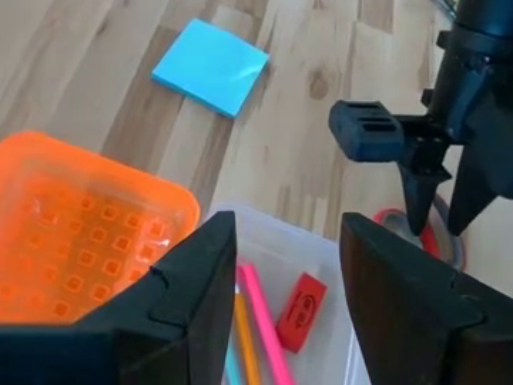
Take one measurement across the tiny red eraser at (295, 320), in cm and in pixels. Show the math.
Actual size: about 4.9 cm
Edge pixels: (283, 346), (316, 279)
Size in the image = sqrt((316 - 283)^2 + (346 - 279)^2) = 75 px
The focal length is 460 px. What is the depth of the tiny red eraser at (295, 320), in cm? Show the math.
Depth = focal length * actual size / size in the image = 460 * 4.9 / 75 = 30.1 cm
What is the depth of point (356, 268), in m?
0.092
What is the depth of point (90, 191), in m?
0.320
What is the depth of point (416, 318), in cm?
6.9
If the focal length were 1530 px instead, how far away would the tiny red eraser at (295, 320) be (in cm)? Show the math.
Depth = focal length * actual size / size in the image = 1530 * 4.9 / 75 = 100.0 cm
